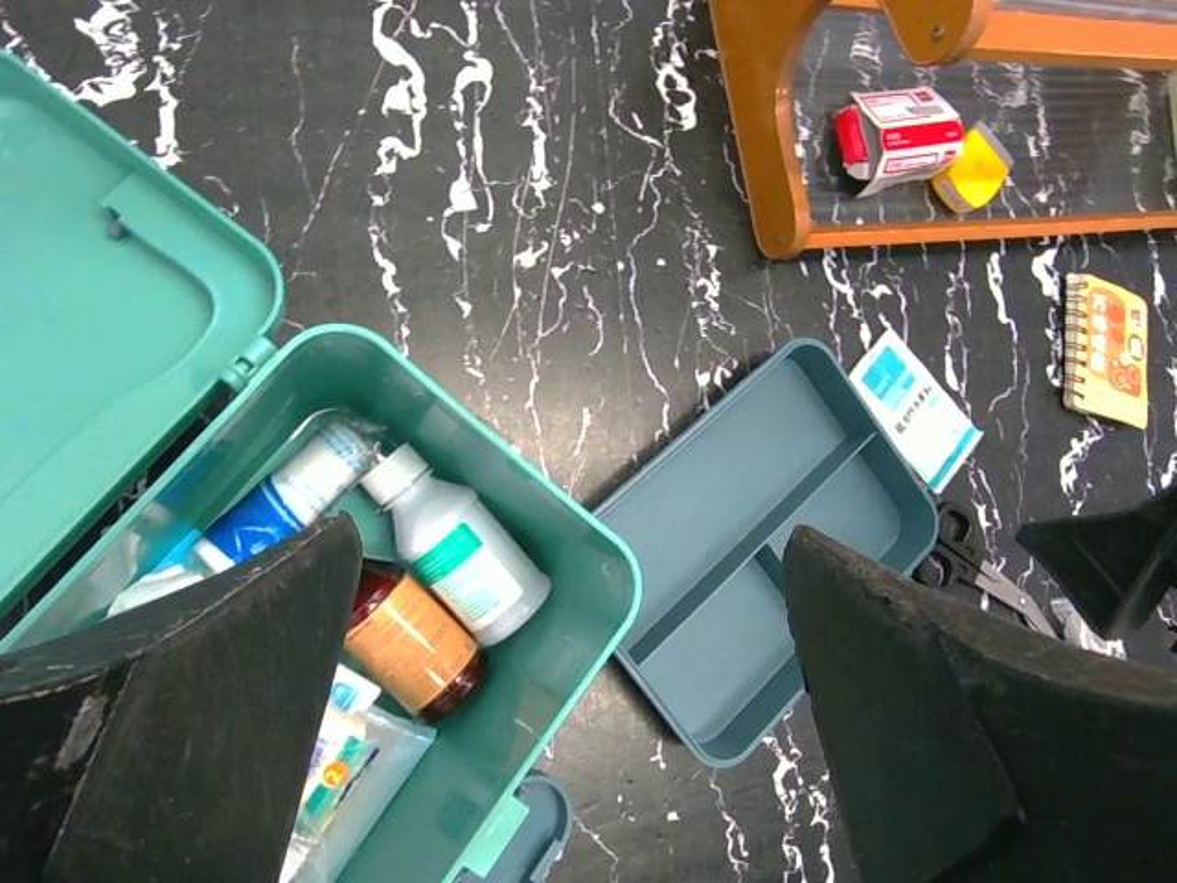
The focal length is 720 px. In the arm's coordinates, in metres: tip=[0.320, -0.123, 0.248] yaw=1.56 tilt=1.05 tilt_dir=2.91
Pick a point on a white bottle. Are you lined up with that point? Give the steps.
White bottle: pixel (451, 541)
Going straight down, the gripper lands at: (424, 542)
Error right in the picture: about 0.011 m
Error up in the picture: about 0.000 m
Picture right, in the arm's axes = (cos(yaw), sin(yaw)) = (cos(1.56), sin(1.56)) = (0.011, 1.000)
Picture up, in the arm's axes = (-sin(yaw), cos(yaw)) = (-1.000, 0.011)
Move = error right * picture right + error up * picture up = 0.011 * (0.011, 1.000) + 0.000 * (-1.000, 0.011) = (0.000, 0.011) m
New position = tip + move = (0.320, -0.123) + (0.000, 0.011) = (0.320, -0.112) m
Length of the move = sqrt(0.000^2 + 0.011^2) = 0.011 m
Lined up (within 0.02 m)? 0.011 < 0.02, so yes
